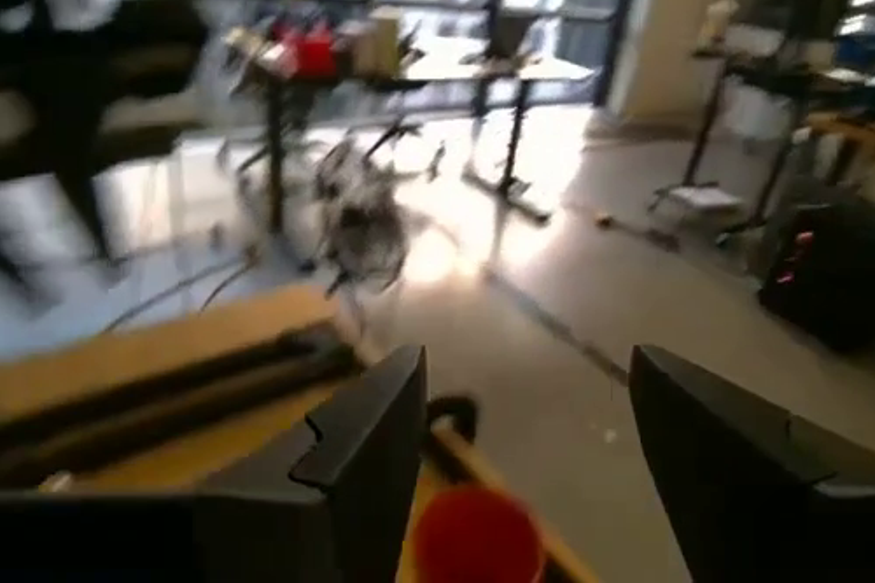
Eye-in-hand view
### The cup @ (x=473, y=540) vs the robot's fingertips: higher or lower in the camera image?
Lower

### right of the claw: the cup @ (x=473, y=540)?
No

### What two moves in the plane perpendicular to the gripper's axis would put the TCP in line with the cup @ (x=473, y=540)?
Left: 1.7 centimetres and down: 24.1 centimetres

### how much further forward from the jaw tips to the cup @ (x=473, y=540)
19.1 centimetres

